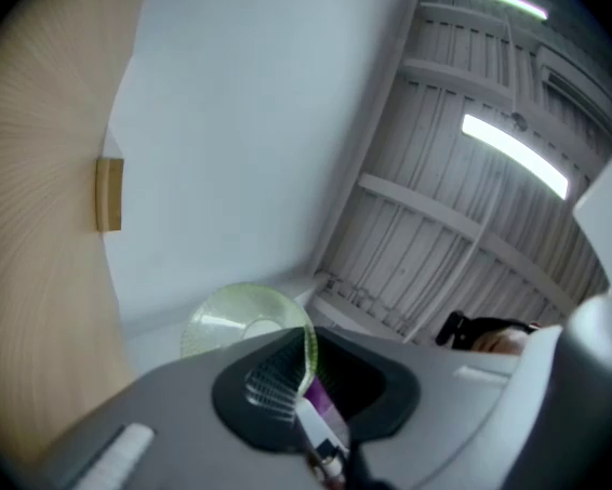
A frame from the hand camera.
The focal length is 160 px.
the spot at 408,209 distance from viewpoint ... 1.6 m
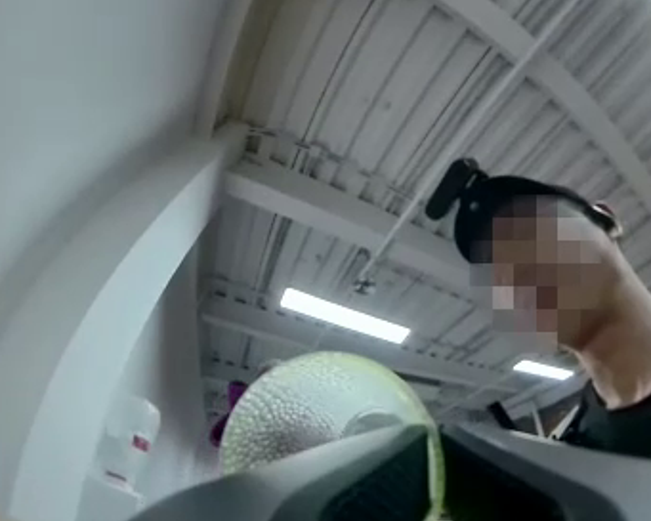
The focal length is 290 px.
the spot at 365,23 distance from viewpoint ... 1.4 m
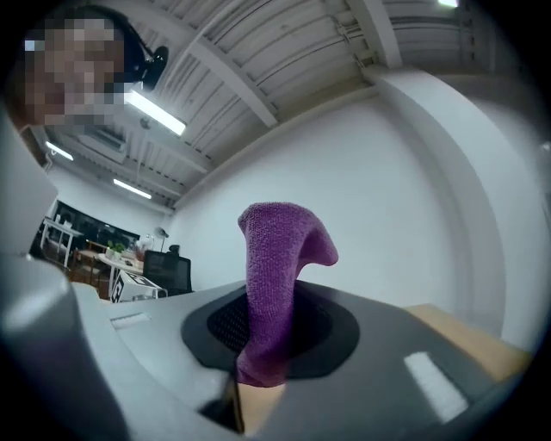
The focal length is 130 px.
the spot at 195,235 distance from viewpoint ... 2.0 m
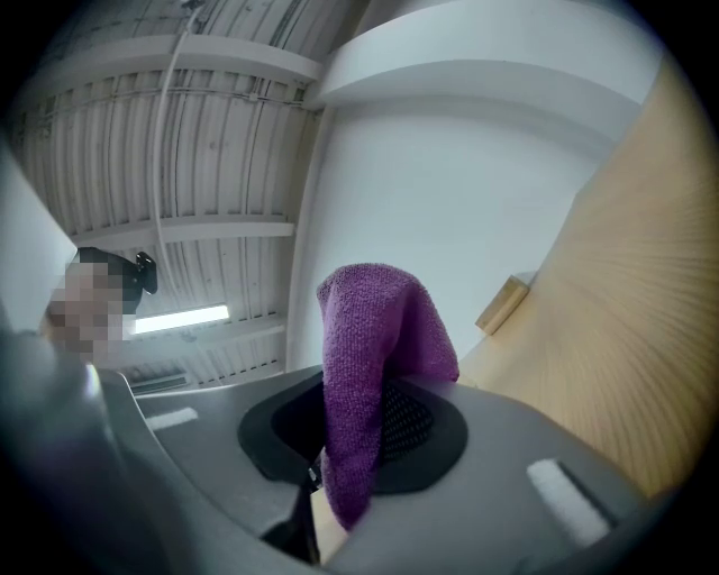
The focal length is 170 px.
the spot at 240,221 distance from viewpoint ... 1.4 m
